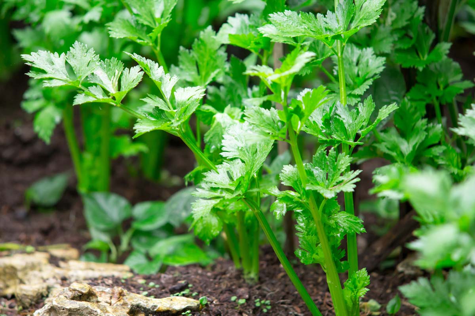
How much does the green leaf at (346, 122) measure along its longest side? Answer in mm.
79 millimetres end to end.

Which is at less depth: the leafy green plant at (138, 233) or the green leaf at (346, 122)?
The closer one is the green leaf.

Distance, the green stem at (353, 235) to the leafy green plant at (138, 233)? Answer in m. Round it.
Straight line: 0.33 metres.

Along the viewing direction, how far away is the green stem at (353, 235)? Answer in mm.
Its depth is about 575 millimetres.

